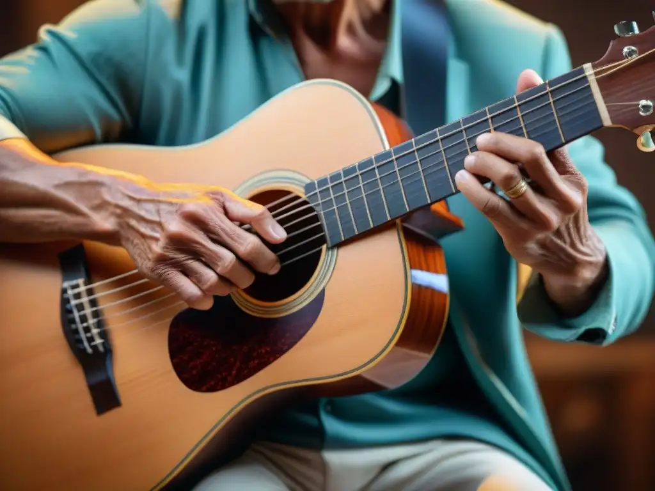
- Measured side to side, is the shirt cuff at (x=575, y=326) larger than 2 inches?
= Yes.
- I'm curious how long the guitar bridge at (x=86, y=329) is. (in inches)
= 7.2
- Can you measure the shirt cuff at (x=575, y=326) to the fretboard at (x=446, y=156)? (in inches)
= 9.6
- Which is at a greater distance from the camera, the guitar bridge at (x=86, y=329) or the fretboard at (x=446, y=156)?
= guitar bridge
